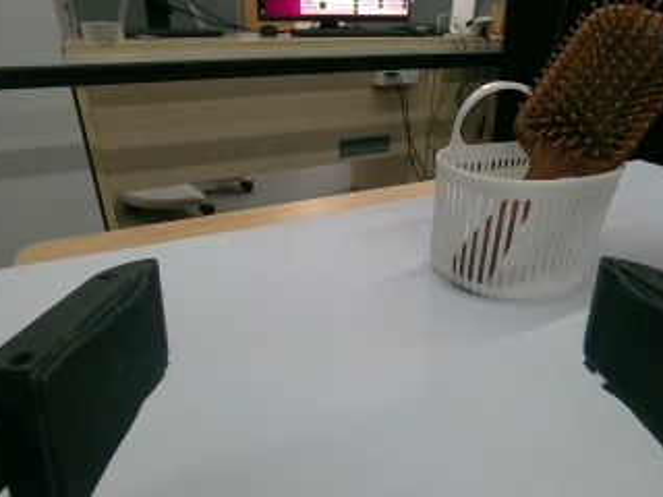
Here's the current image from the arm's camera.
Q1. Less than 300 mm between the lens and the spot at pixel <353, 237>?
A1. no

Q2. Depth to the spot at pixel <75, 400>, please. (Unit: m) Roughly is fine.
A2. 0.06 m from the camera.

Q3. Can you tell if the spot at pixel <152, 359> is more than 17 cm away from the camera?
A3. no

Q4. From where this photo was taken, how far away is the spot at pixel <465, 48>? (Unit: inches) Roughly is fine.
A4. Approximately 60 in.

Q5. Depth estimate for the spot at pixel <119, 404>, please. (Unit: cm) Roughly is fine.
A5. It's 7 cm away.

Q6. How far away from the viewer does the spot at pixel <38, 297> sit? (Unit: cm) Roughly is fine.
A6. I'd estimate 32 cm.

